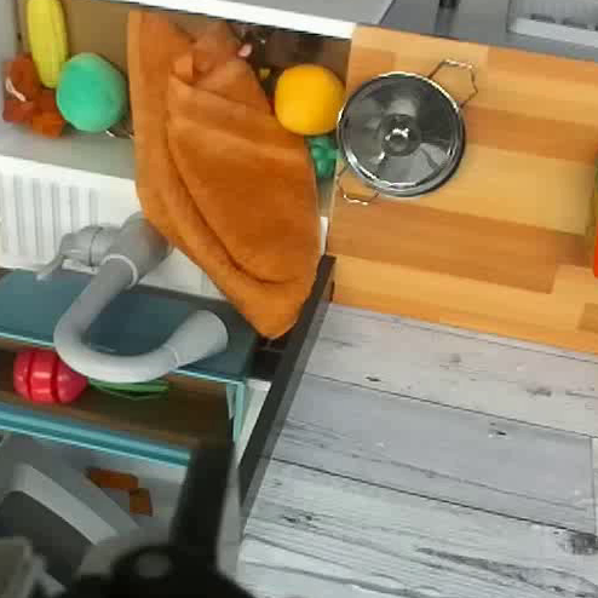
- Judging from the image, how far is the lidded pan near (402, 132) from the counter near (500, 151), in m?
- roughly 0.086 m
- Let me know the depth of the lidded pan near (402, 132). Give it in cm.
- roughly 70.0 cm
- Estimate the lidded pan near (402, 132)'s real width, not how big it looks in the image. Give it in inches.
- roughly 4.1 in
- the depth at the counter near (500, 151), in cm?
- roughly 72.5 cm
